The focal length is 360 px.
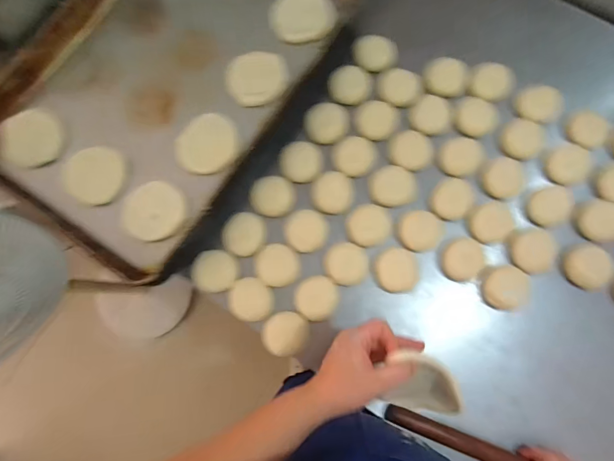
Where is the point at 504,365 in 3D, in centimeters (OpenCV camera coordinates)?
(30.0, 20.5, 55.1)

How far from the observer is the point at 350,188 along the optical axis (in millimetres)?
590

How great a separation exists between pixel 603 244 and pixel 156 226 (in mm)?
682

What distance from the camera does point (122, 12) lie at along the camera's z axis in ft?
2.10

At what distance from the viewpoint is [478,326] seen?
561mm

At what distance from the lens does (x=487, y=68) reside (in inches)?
23.93

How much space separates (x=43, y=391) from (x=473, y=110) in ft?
6.18

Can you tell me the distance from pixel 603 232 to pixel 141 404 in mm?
2117

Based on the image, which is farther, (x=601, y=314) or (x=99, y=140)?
(x=99, y=140)

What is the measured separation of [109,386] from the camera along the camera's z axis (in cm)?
179.8

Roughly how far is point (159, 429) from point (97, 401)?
0.41m

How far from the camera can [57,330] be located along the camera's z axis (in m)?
1.51

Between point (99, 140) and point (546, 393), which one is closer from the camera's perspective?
point (546, 393)

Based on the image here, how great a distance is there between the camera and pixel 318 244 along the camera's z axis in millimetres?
582

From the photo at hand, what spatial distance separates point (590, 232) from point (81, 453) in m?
2.16

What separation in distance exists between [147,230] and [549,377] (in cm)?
64.6

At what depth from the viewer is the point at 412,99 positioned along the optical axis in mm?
610

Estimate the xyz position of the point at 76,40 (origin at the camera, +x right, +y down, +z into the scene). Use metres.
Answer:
(-0.389, -0.320, 0.611)

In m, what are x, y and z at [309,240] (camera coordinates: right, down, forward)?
(0.004, 0.016, 0.581)

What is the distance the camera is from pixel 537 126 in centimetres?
58.7
